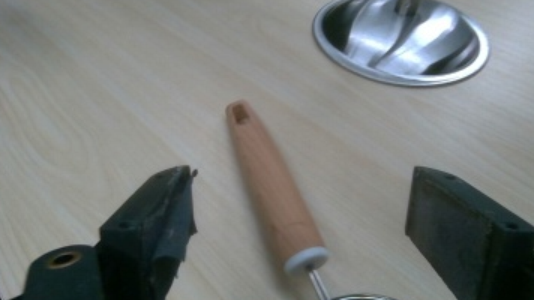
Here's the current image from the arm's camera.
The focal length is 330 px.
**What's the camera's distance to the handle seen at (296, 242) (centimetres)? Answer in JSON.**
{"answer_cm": 14}

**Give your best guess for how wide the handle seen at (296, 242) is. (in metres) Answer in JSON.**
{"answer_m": 0.02}

